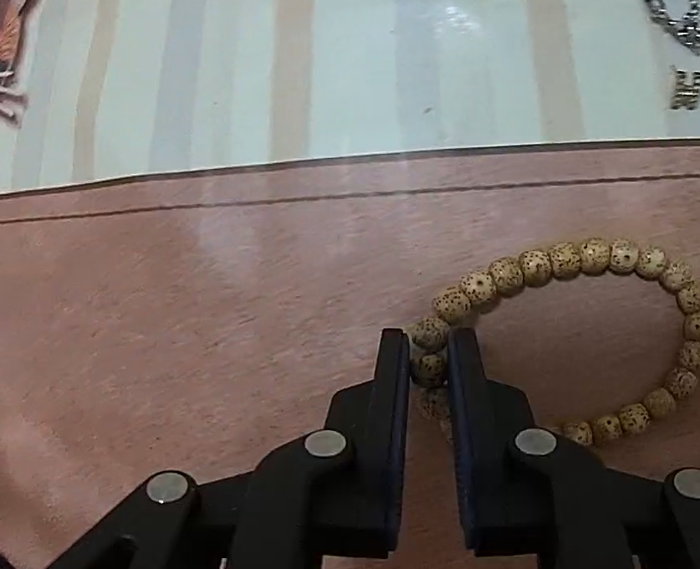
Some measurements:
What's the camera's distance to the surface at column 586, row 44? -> 13.3 cm
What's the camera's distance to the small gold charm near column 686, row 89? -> 12.5 cm
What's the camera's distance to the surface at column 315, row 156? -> 15.2 cm
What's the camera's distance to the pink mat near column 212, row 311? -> 15.9 cm
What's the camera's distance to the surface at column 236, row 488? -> 7.7 cm
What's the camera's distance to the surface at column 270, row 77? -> 15.6 cm
